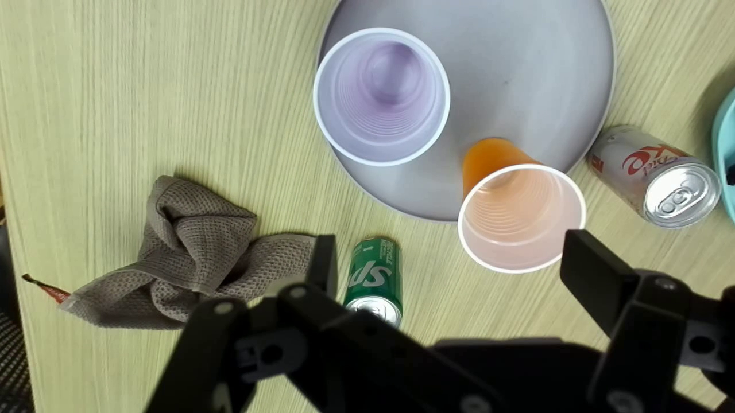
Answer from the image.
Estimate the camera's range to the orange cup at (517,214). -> 385 mm.
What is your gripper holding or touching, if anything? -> It isn't holding anything.
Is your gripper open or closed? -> The gripper is open, with its two fingers spread apart.
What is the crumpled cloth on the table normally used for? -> It is normally used for wiping or drying things.
